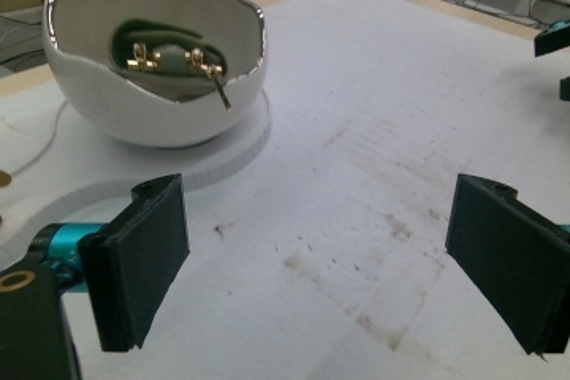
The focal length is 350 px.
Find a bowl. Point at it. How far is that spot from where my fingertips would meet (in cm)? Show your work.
Where the fingertips would meet: at (316, 212), depth ≈ 11.4 cm
Bowl: at (110, 103), depth ≈ 19.2 cm
Forward = object depth − fingertip depth = 19.2 − 11.4 = 7.8 cm
Right of the fingertips ≈ -10.9 cm
Down from the fingertips ≈ -5.6 cm
Total distance = √(forward² + right² + down²) = √(7.8² + (-10.9)² + (-5.6)²) = 14.5 cm
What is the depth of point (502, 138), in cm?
30.4
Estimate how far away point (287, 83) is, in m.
0.343
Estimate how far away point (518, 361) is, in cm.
17.1
